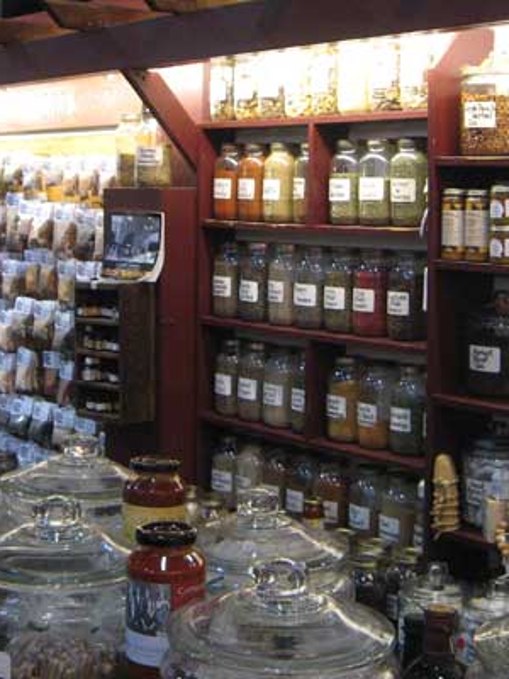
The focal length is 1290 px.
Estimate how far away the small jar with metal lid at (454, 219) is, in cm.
394.9
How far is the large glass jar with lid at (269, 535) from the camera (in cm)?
192.8
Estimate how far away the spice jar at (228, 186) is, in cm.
491.0
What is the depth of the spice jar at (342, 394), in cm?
450.8
